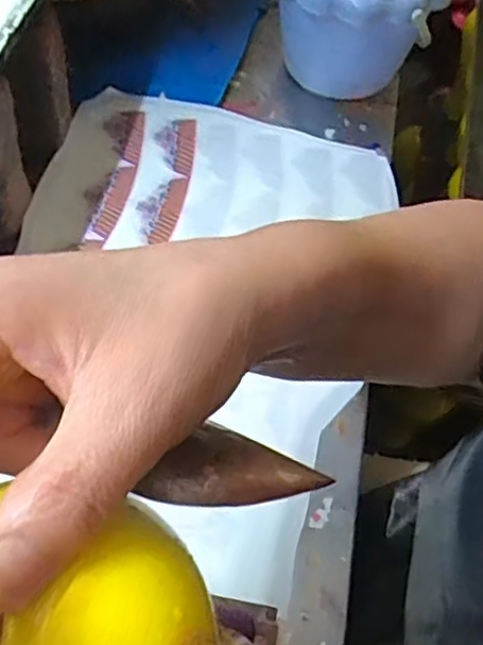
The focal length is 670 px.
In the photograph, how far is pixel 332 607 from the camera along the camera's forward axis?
38.3cm

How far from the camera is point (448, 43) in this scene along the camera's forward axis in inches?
45.47

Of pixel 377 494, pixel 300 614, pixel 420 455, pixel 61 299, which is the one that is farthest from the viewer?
pixel 420 455

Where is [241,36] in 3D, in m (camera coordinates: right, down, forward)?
(0.000, -0.286, 0.698)

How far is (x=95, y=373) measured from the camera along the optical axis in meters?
0.17

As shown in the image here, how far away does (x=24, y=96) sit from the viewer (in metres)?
0.48

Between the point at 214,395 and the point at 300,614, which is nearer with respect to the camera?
the point at 214,395

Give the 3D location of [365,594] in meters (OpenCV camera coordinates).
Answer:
(0.073, 0.160, 0.388)

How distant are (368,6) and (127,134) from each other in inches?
8.77

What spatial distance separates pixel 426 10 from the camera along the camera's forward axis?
567mm

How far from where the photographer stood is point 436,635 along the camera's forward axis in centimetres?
27.2

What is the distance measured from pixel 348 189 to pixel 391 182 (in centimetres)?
4.1

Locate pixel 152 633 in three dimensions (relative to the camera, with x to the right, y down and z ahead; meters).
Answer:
(-0.021, 0.074, 0.156)

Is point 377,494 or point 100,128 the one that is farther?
point 100,128

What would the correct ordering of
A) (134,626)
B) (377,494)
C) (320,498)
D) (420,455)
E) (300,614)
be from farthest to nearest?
1. (420,455)
2. (377,494)
3. (320,498)
4. (300,614)
5. (134,626)

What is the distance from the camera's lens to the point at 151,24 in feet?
2.45

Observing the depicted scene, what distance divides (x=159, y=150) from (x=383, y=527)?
364 mm

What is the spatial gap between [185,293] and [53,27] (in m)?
0.41

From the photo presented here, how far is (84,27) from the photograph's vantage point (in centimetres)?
61.3

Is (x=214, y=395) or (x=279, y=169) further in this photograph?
(x=279, y=169)

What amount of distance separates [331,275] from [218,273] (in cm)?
5.0

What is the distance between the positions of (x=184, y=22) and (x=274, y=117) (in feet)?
0.67

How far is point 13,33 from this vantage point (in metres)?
0.44
